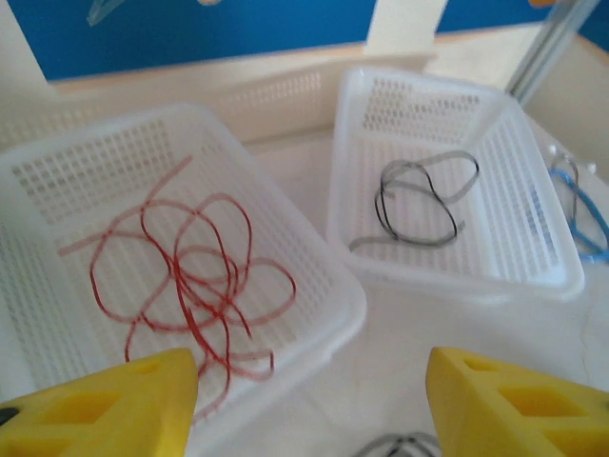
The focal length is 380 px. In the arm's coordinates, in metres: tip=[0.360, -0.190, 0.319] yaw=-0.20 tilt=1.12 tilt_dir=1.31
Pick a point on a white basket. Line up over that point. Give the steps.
White basket: pixel (512, 249)
Spot straight below the gripper: below the picture
Error right in the picture ≈ 0.285 m
Error up in the picture ≈ 0.233 m
Picture right, in the arm's axes = (cos(yaw), sin(yaw)) = (cos(-0.20), sin(-0.20)) = (0.980, -0.199)
Picture up, in the arm's axes = (-sin(yaw), cos(yaw)) = (0.199, 0.980)
Move = error right × picture right + error up × picture up = 0.285 × (0.980, -0.199) + 0.233 × (0.199, 0.980) = (0.326, 0.172) m
Goal = tip + move = (0.360, -0.190) + (0.326, 0.172) = (0.686, -0.018) m
Length of the move = √(0.326² + 0.172²) = 0.369 m
Already lined up (within 0.02 m)? 0.369 ≥ 0.02, so no
